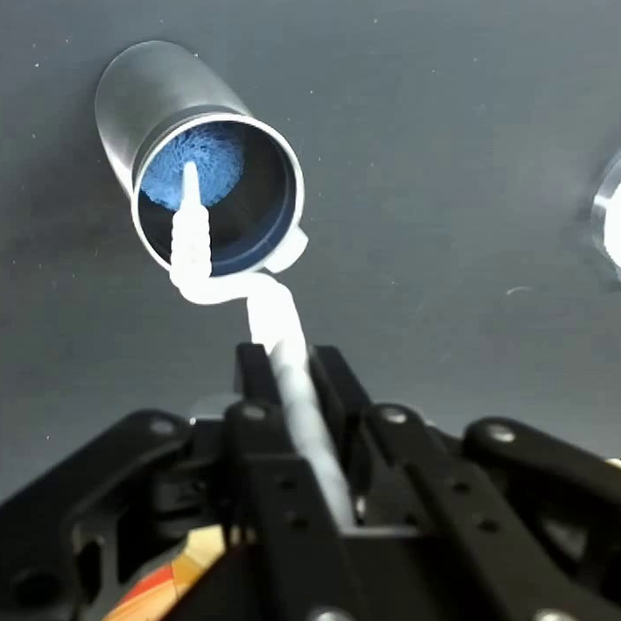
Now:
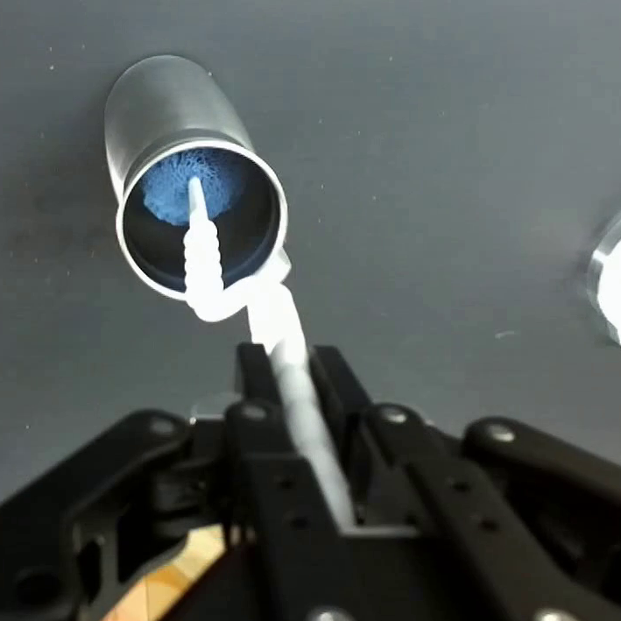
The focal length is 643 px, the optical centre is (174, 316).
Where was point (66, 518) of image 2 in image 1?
on the gripper
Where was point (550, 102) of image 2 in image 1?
[538, 49]
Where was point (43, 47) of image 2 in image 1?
[26, 47]
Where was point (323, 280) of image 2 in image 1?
[330, 255]
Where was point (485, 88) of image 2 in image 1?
[473, 42]
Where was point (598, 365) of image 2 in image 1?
[609, 313]
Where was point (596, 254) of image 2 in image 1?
[598, 199]
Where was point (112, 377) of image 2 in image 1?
[128, 376]
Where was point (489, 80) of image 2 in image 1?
[475, 34]
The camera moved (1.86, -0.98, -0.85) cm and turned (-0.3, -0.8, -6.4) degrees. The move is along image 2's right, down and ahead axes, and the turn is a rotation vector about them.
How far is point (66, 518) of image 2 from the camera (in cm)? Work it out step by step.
In image 1: it moves with the camera, so can't triangulate
Depth ≈ 9.5 cm
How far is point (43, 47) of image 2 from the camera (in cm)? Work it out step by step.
In image 1: (26, 47)
Lens distortion: small
Without the rotation = (26, 47) rotated by (0.3, 0.8, 6.4) degrees = (66, 29)
Parallax in x = 66 - 43 = 23 px
Pixels from centre = 66 - 174 = -108 px
Depth = (focal length · move right - pixels from centre · move ahead) / parallax = (643 · 1.86 - (-108) · (-0.85)) / 23 = (1195.98 - 91.8) / 23 = 1104.18 / 23 = 48.0 cm
